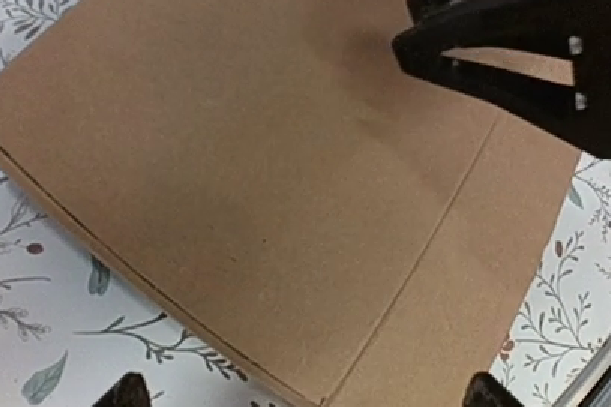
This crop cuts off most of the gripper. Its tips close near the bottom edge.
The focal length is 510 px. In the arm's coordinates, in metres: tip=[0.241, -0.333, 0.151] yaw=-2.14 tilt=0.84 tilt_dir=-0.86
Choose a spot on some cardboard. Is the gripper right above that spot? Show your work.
Cardboard: at (343, 218)
Going straight down, the gripper lands at: (234, 367)
Offset right in the image ~ 0.040 m
Offset up in the image ~ 0.058 m
Image right, in the arm's axes = (cos(yaw), sin(yaw)) = (cos(-2.14), sin(-2.14)) = (-0.539, -0.842)
Image up, in the arm's axes = (-sin(yaw), cos(yaw)) = (0.842, -0.539)
Move = offset right * image right + offset up * image up = 0.040 * (-0.539, -0.842) + 0.058 * (0.842, -0.539) = (0.027, -0.065) m
Goal = tip + move = (0.241, -0.333) + (0.027, -0.065) = (0.268, -0.398) m
Distance to move = sqrt(0.027**2 + (-0.065)**2) = 0.070 m
Lined up (within 0.02 m)? 0.070 >= 0.02, so no
